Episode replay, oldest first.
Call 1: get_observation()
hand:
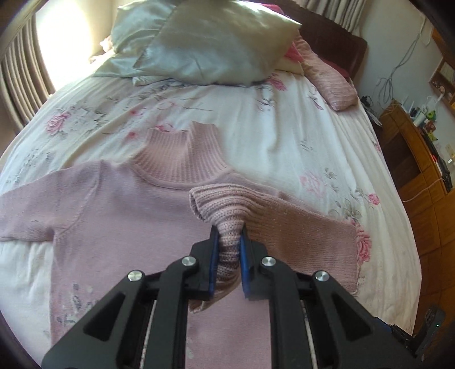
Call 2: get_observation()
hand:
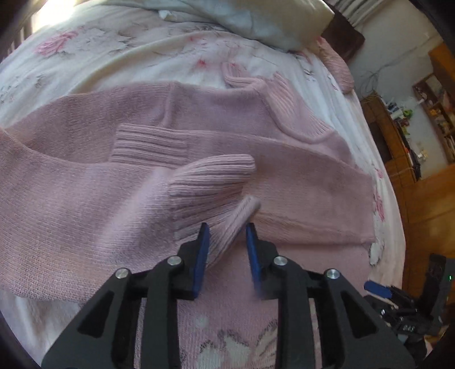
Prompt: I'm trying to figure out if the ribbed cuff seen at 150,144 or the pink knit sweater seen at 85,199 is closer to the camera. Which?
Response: the pink knit sweater

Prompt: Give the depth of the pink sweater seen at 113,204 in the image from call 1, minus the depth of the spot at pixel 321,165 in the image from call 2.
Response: 47 millimeters

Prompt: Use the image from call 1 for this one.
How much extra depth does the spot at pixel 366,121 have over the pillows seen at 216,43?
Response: about 300 millimeters

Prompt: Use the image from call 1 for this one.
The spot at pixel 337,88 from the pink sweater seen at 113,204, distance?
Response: about 940 millimeters

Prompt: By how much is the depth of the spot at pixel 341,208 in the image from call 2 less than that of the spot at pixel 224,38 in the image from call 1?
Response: 163 millimeters

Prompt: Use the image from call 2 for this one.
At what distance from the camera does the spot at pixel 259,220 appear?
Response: about 161 millimeters

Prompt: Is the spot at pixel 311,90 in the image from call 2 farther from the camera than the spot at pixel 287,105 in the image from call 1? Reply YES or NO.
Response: NO

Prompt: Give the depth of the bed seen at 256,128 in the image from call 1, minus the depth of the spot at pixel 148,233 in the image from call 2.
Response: 296 millimeters

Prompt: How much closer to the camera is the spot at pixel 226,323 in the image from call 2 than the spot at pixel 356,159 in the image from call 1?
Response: 345 millimeters

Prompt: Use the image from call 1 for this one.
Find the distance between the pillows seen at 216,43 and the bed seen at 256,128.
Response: about 307 millimeters

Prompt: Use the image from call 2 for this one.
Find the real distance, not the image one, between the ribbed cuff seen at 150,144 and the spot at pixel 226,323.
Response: about 170 millimeters

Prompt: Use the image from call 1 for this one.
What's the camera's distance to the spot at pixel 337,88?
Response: about 612 millimeters

